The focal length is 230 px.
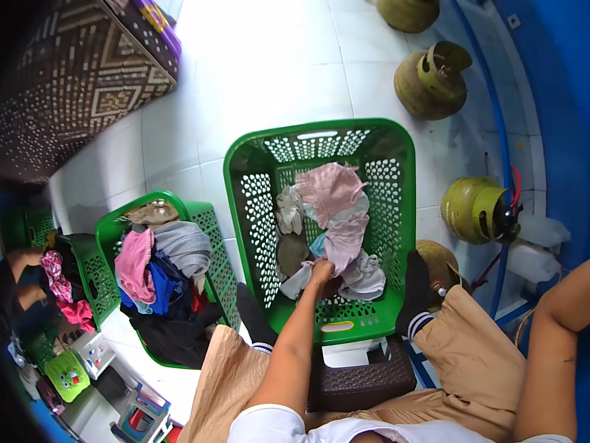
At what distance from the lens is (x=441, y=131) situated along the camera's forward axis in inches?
27.40

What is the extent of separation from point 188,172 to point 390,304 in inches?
33.31

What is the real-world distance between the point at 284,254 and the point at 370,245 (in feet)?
0.994

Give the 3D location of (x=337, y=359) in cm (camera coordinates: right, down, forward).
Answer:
(16.6, 60.5, 85.1)

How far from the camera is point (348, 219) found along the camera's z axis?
751 millimetres

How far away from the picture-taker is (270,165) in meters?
0.738

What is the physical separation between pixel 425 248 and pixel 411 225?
0.692 feet

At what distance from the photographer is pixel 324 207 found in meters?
0.755

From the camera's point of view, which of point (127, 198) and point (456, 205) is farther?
point (127, 198)

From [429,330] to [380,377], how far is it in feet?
0.546

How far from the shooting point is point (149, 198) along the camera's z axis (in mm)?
504

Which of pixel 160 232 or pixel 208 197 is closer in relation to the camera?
pixel 160 232

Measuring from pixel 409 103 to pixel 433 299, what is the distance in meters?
0.632

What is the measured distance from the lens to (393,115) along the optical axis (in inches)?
27.53

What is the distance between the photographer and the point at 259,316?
526 mm

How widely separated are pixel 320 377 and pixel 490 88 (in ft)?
3.657

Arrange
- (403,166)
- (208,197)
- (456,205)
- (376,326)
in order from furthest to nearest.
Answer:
1. (208,197)
2. (456,205)
3. (376,326)
4. (403,166)

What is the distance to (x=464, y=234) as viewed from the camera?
0.596 m

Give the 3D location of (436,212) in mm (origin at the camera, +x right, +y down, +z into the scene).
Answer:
(545, -35, 760)

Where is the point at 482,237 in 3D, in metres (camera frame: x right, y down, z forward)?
(0.604, 0.054, 0.556)

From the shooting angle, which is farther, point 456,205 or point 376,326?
point 456,205

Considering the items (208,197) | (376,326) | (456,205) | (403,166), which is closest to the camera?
(403,166)

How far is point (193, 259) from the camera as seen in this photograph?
1.574ft
